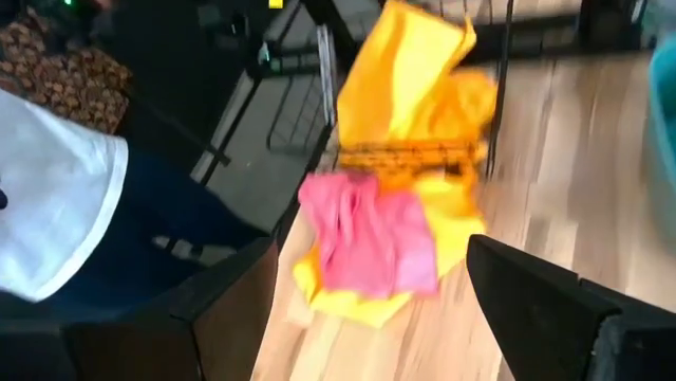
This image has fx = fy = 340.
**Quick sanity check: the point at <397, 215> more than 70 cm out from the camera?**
no

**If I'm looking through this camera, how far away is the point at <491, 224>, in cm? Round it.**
around 40 cm

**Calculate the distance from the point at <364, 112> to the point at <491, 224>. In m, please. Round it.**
around 0.20 m

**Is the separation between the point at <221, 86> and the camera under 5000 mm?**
yes

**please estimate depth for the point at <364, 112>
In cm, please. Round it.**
around 41 cm

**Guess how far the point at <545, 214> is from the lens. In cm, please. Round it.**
around 38 cm

